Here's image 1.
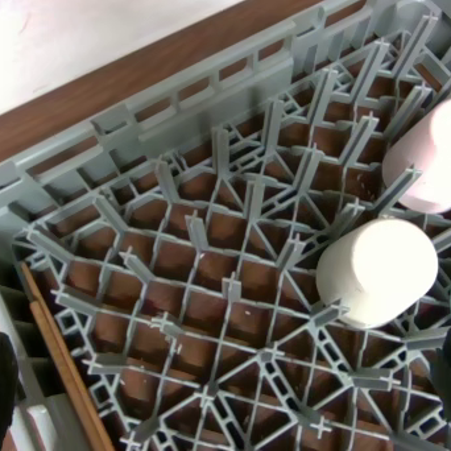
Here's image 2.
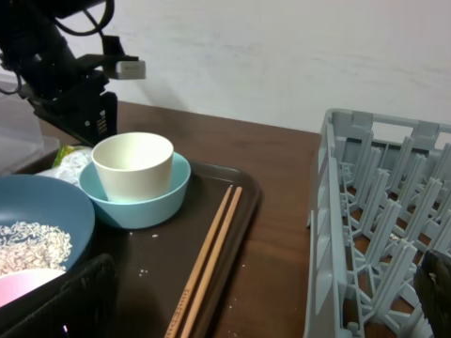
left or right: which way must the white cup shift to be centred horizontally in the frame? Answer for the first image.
left

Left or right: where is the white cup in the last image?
left

